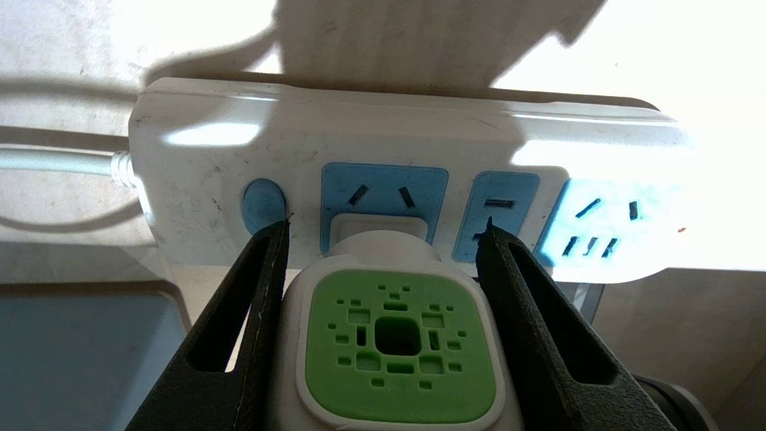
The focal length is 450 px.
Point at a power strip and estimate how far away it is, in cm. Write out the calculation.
Location: (448, 161)
Edges: (133, 168), (686, 197)
Size in pixels = sqrt((686 - 133)^2 + (197 - 168)^2) = 554 px
True size ≈ 15.1 cm
Distance from the camera = focal length * true size / size in pixels = 450 * 15.1 / 554 = 12.3 cm
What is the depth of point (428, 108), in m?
0.118
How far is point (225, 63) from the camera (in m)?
0.140
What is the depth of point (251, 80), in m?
0.143
